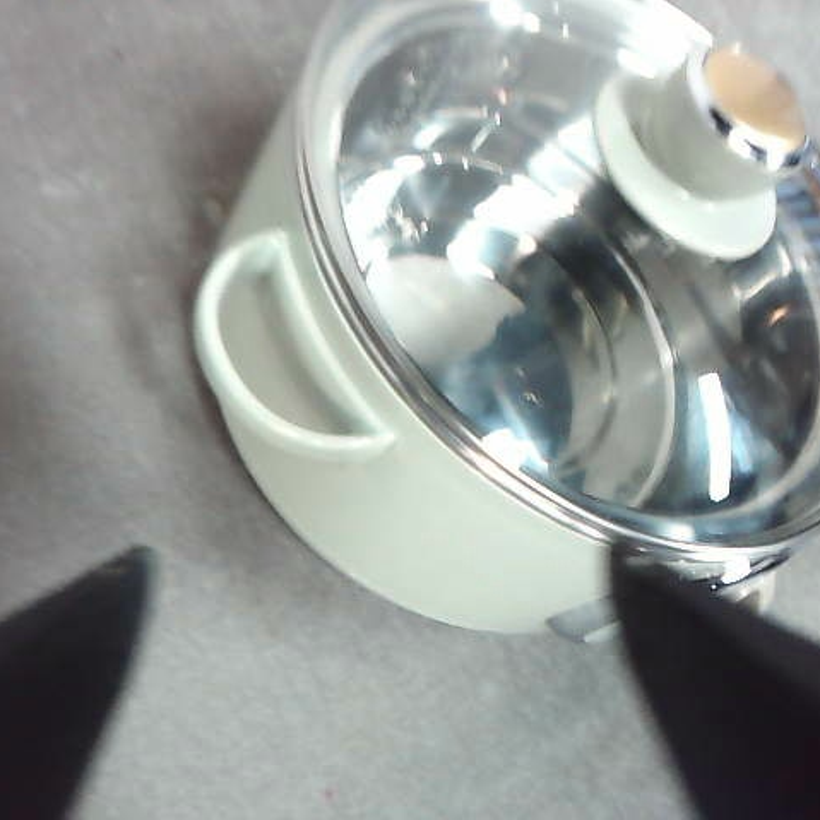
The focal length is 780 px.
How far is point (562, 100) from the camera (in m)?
0.33
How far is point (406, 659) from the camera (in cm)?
32.2
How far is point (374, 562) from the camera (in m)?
0.27
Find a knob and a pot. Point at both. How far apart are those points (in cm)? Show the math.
Knob: pixel (701, 137), depth ≈ 21.2 cm
Pot: pixel (384, 514), depth ≈ 24.4 cm
Difference across the image ≈ 13.7 cm
Depth difference = 24.4 − 21.2 = 3.2 cm
Straight-line distance = √(difference across the image² + depth difference²) = √(13.7² + 3.2²) = 14.1 cm
